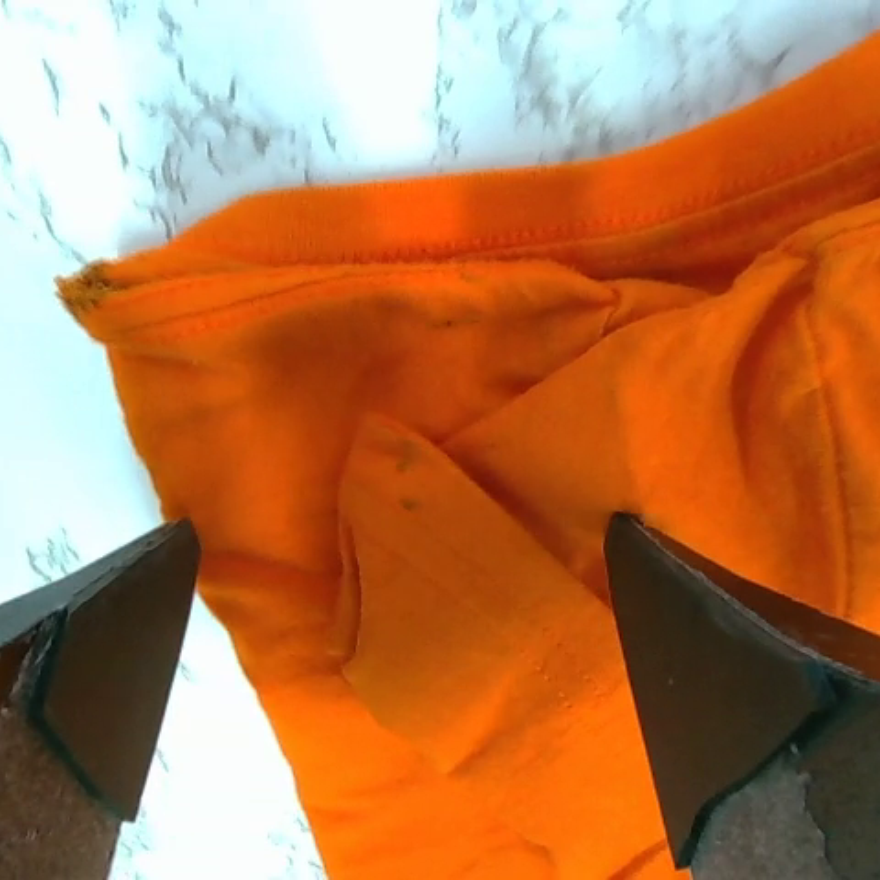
If I wanted my jaws lined up with the orange cloth located at (541, 461), how far would I slide sideways? A rough figure will do. Write numbers in words. Not visible? Then just say can't see it. one inch right
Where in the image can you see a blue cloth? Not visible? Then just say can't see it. can't see it
